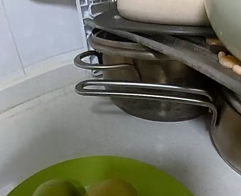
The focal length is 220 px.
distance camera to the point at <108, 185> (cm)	17
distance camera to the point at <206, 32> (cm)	22
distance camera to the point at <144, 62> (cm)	26
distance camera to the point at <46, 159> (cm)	26
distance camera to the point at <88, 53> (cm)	31
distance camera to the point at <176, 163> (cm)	24
